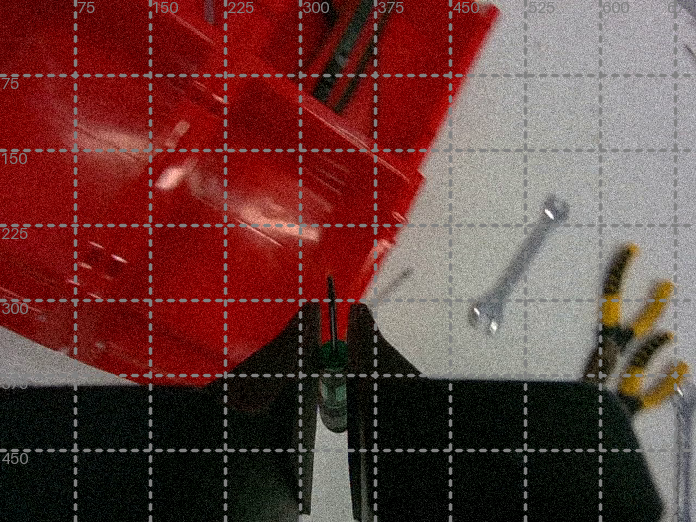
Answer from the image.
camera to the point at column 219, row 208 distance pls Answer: 0.277 metres.
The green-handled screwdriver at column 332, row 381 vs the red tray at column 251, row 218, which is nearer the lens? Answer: The closer one is the green-handled screwdriver.
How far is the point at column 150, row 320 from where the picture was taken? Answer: It's about 0.260 metres away.
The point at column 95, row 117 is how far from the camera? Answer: Maybe 0.253 metres.
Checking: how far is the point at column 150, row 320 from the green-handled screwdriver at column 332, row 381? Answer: About 0.180 metres.
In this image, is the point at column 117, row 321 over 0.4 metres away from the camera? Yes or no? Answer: no
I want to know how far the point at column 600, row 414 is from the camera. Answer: It's about 0.032 metres away.
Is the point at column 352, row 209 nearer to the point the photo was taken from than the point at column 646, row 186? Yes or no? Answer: yes
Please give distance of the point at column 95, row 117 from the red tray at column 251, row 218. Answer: About 0.109 metres.
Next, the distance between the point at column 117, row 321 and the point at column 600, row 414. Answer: About 0.251 metres apart.
